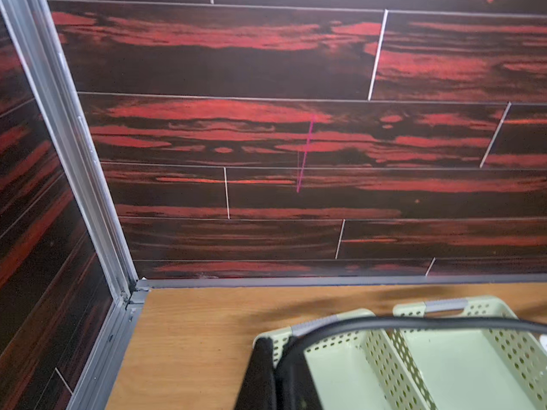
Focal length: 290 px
Measured from the camera, point 382,194 is 21.2 in away.
The depth of point 220,268 is 25.7 in.
Between point 208,229 and point 95,64, the distance is 12.6 in.
Measured from the camera, point 95,64 is 15.9 in away.
When point 393,392 and point 208,229 are compared by distance to the camera, the closer is point 393,392.
Of point 214,157 and point 347,242, the more remote from the camera is point 347,242.
